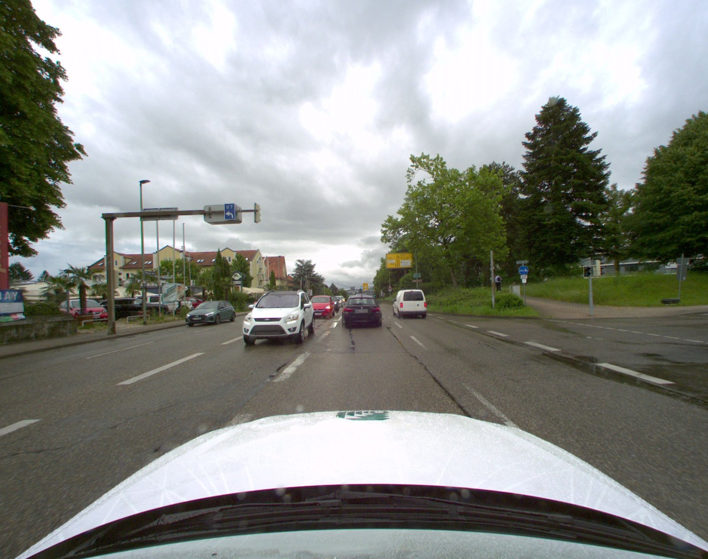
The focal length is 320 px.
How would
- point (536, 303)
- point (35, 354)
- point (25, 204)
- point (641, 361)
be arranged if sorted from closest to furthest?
point (641, 361)
point (35, 354)
point (25, 204)
point (536, 303)

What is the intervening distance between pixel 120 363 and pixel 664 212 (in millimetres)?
36990

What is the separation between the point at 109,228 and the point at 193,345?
29.8 feet

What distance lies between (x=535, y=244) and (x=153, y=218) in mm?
35675

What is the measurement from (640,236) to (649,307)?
56.3 ft

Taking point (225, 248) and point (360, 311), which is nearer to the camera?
point (360, 311)

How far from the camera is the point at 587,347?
26.8ft

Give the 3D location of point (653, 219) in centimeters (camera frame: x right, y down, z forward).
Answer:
(2510, -492, 2670)

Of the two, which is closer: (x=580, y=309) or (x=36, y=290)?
(x=580, y=309)

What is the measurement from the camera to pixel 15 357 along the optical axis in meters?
9.90

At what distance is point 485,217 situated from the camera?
94.5ft

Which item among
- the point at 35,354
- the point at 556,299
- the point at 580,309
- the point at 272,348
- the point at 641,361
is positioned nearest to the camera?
the point at 641,361

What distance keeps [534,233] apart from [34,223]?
40.4 m

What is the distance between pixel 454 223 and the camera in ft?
83.9

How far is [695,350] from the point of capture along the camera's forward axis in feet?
23.8

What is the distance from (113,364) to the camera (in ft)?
25.1

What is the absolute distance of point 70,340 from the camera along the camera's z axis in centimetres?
1300

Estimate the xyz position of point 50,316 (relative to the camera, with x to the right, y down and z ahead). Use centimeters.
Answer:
(-1300, 157, 1386)

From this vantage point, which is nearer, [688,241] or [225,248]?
[688,241]

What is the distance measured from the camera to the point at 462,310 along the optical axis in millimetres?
22203

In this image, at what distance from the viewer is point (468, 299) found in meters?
24.2

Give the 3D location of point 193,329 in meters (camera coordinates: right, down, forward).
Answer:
(-8.25, 2.56, 16.50)

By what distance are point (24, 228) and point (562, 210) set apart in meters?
39.3
